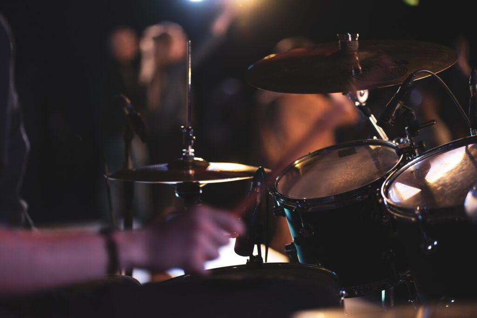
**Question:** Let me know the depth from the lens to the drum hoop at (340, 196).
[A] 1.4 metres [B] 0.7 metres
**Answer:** [A]

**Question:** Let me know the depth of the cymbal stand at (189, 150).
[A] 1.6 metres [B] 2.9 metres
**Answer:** [A]

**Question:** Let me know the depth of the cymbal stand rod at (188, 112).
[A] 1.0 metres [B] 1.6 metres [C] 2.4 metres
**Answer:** [B]

